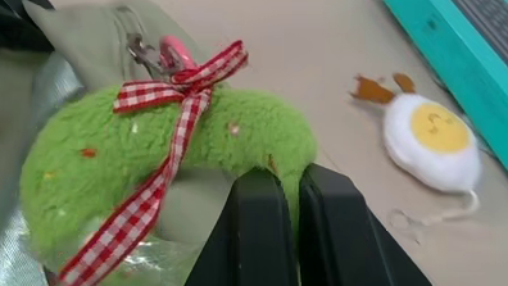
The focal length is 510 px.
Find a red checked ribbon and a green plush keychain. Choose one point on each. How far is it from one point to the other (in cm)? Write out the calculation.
Red checked ribbon: pixel (189, 89), depth ≈ 11.7 cm
Green plush keychain: pixel (109, 153), depth ≈ 11.4 cm
Gap across the image ≈ 2.3 cm
Depth gap = 11.7 − 11.4 = 0.3 cm
Straight-line distance = √(gap across the image² + depth gap²) = √(2.3² + 0.3²) = 2.3 cm
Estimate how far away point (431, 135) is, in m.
0.389
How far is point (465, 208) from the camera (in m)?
0.399
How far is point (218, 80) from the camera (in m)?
0.120
